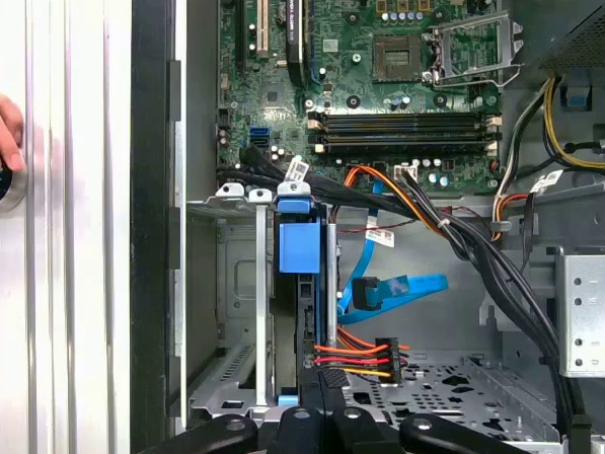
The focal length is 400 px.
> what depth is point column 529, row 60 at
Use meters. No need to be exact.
0.31
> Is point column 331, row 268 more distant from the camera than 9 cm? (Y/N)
Y
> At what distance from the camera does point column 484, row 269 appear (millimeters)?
260
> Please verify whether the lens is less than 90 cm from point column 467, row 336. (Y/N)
Y
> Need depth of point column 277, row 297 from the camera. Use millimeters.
217
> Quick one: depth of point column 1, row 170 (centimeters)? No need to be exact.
36
